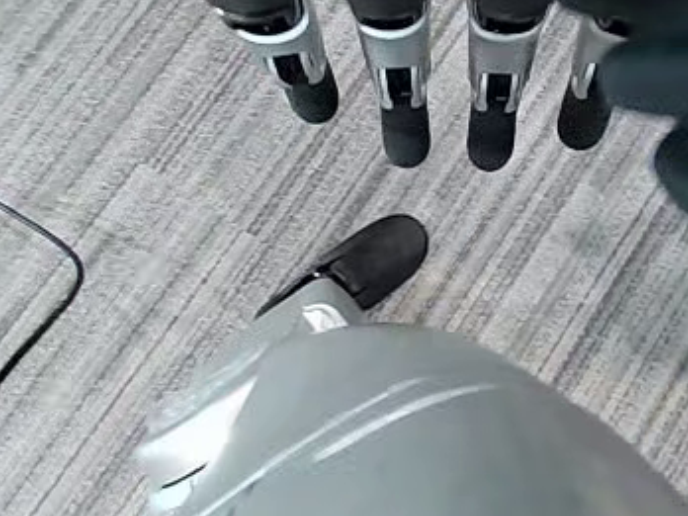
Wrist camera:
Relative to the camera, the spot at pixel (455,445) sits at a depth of 6 inches.
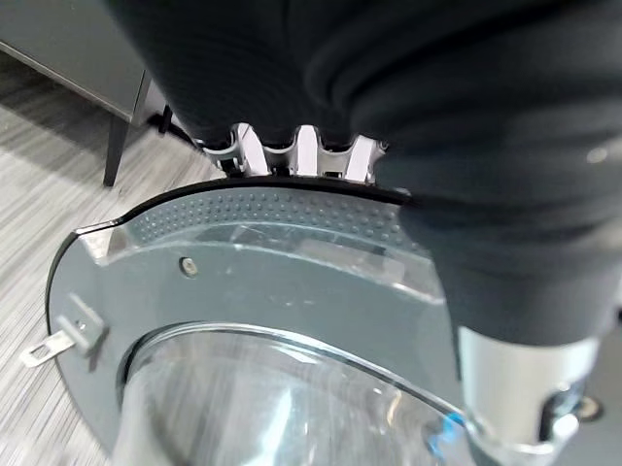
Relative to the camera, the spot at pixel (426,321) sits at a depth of 4 inches.
